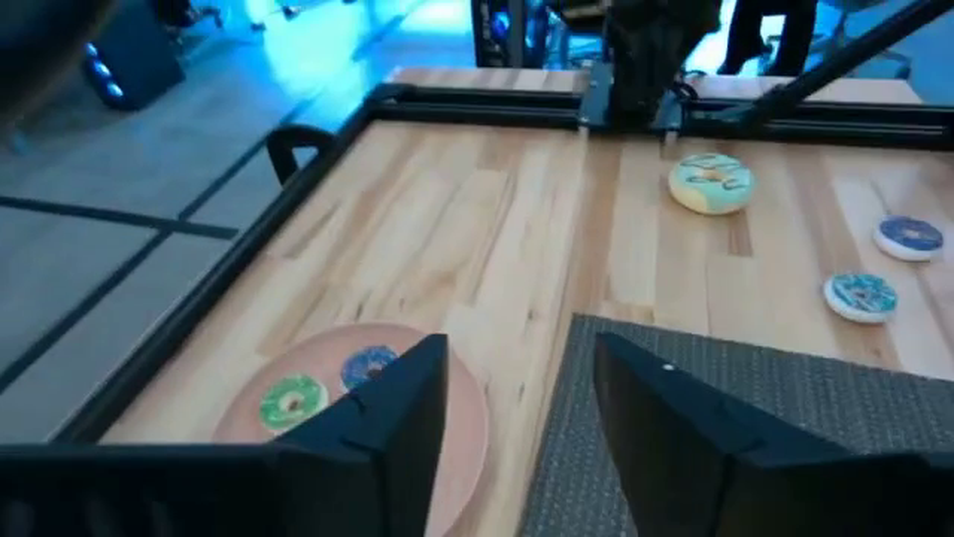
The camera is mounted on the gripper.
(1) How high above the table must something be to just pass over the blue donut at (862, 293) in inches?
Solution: 0.7
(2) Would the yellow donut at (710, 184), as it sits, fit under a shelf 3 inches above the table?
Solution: Yes
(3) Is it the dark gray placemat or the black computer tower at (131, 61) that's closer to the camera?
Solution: dark gray placemat
